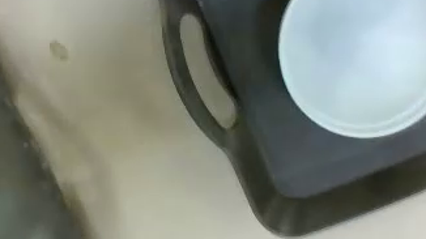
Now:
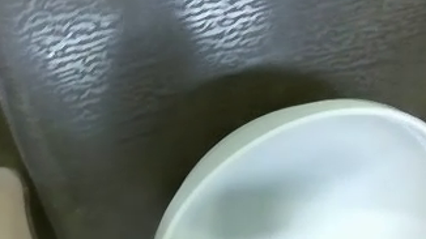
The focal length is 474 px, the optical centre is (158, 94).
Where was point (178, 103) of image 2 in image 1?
out of view
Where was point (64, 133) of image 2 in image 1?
out of view
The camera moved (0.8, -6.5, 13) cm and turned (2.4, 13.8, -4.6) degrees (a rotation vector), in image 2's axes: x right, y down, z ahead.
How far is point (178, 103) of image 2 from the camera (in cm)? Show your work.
Same point in image 1: out of view, so can't triangulate
Depth: about 17.1 cm
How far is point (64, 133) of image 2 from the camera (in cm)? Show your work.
Same point in image 1: out of view, so can't triangulate
Depth: about 16.6 cm
